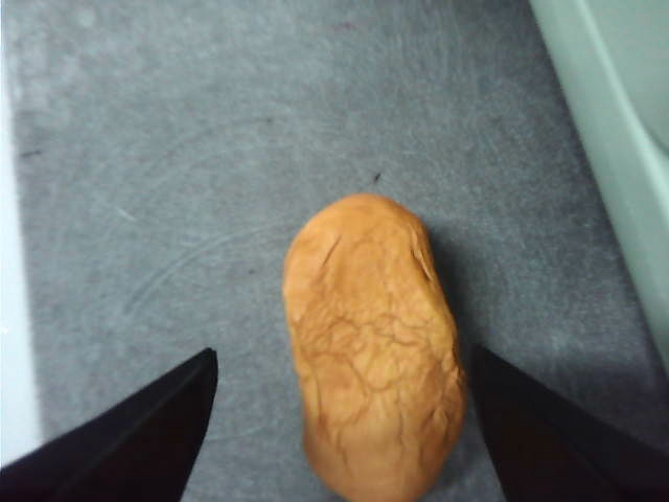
Find the potato and give the pixel.
[371, 345]
is the spot at pixel [477, 68] further away than 12 centimetres from cam
(yes/no)
yes
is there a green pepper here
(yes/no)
no
So how far away from us is the spot at pixel [106, 272] in this picture?
around 18.5 centimetres
